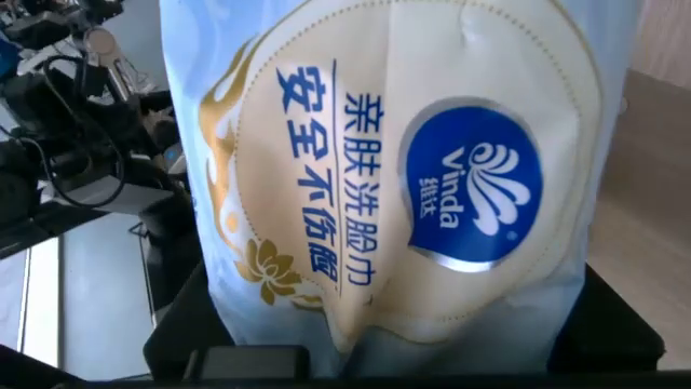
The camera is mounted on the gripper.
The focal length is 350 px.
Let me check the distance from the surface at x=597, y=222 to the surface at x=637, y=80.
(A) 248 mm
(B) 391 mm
A
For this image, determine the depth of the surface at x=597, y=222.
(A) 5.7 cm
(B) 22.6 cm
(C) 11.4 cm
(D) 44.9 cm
D
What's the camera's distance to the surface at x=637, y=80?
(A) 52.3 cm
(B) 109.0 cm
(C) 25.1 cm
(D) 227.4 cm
A
